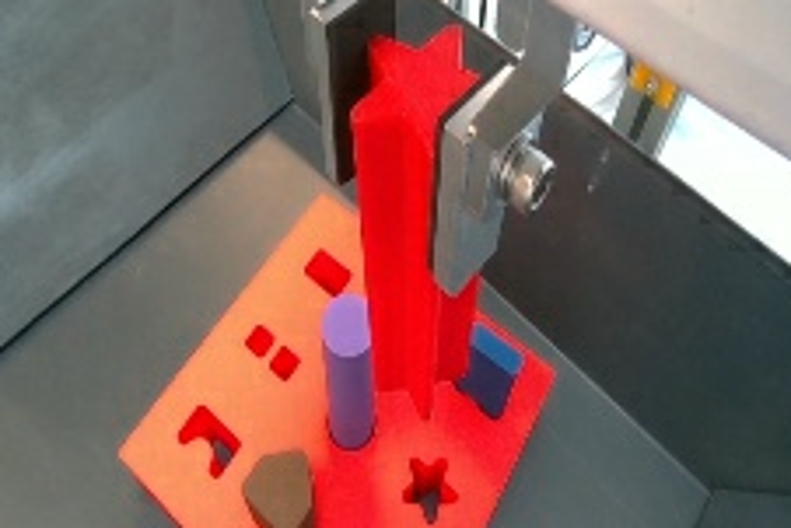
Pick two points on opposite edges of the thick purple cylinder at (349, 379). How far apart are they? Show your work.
Physical span ≈ 9.8 cm
Edges: (343, 299), (355, 448)
Apparent span = √((355 − 343)² + (448 − 299)²) = 149 px
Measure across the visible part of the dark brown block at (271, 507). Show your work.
Physical span ≈ 3.7 cm
Edges: (249, 510), (311, 502)
Apparent span = √((311 − 249)² + (510 − 502)²) = 63 px
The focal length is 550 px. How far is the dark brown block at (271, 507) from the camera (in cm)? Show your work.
Distance from the camera = focal length × physical span / apparent span = 550 × 3.7 / 63 = 32.3 cm
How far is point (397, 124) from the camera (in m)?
0.127
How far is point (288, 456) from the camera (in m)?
0.331
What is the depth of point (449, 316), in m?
0.170
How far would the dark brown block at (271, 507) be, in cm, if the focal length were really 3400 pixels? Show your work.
Distance from the camera = focal length × physical span / apparent span = 3400 × 3.7 / 63 = 199.7 cm
